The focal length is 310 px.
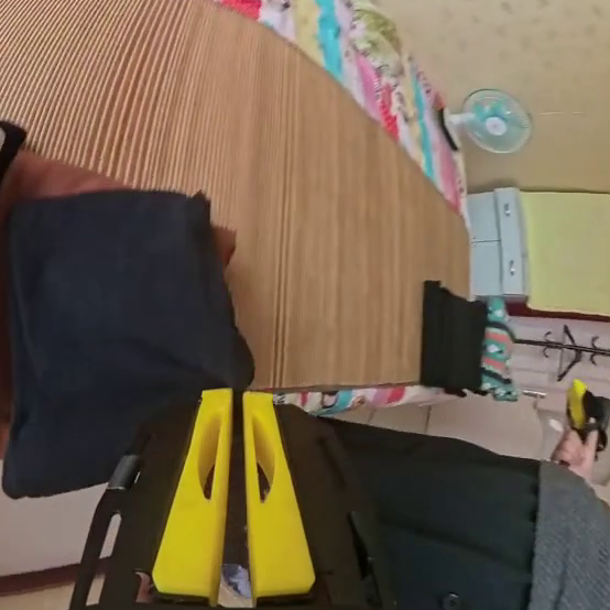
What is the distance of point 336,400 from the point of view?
0.744 m

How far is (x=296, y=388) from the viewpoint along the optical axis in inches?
24.75

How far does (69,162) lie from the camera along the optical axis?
343mm

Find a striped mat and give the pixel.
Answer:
(282, 222)

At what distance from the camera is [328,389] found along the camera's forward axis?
28.40 inches
